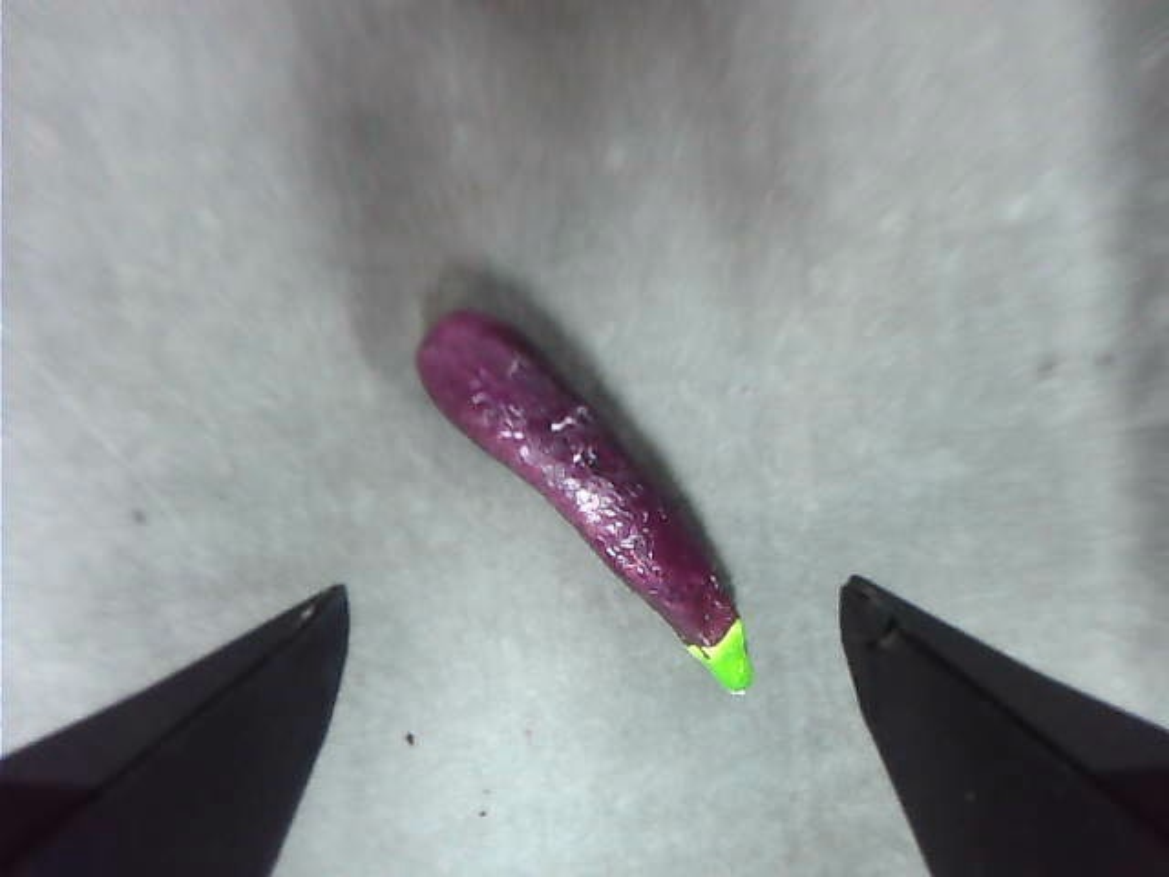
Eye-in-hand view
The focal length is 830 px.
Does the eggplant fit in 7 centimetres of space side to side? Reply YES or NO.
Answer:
YES
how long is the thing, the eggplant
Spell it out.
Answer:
fifteen centimetres
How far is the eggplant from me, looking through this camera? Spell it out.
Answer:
twenty-seven centimetres
